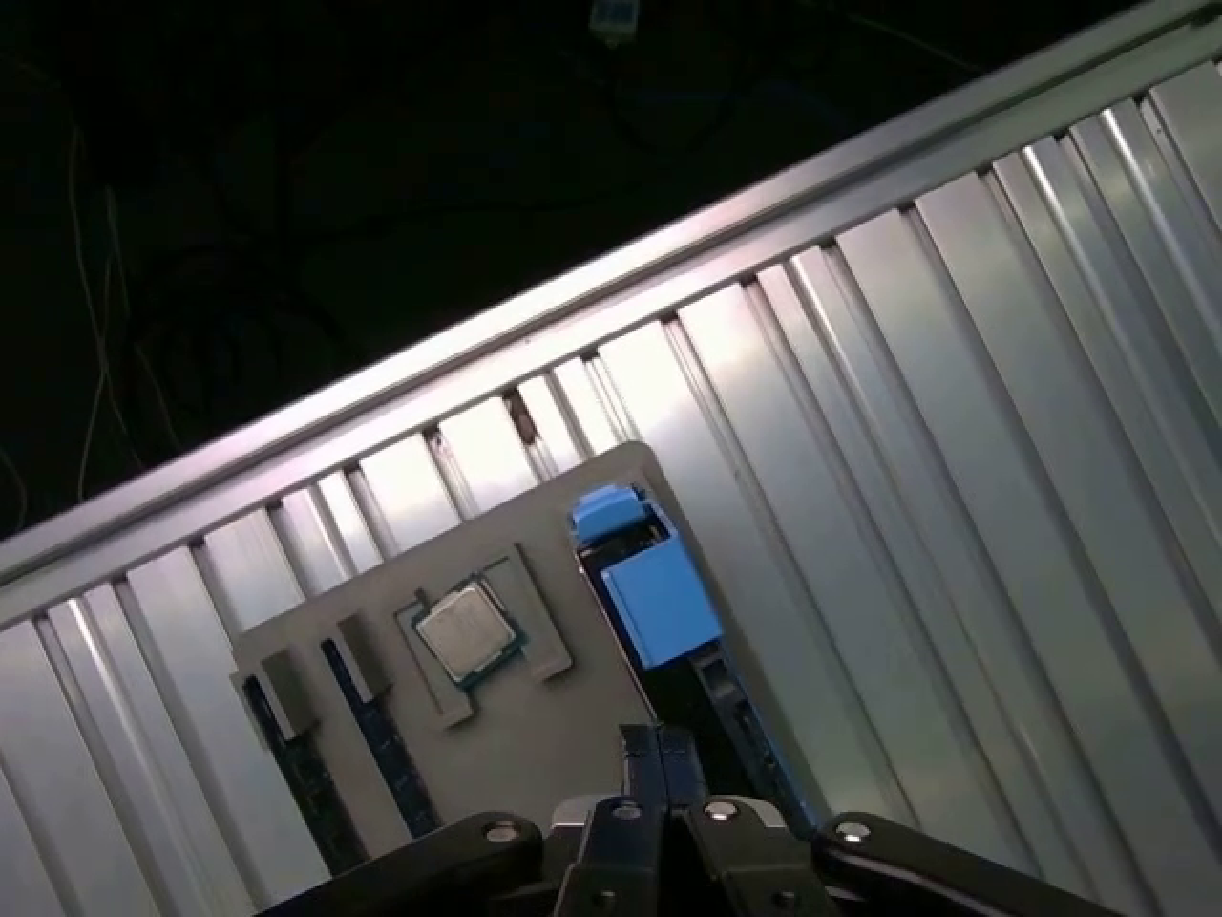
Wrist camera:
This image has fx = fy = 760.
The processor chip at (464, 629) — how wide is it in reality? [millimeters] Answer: The physical width of the processor chip at (464, 629) comes out to 33 millimeters.
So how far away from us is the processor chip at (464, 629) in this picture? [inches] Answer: The camera sees the processor chip at (464, 629) at a depth of 12.5 inches.
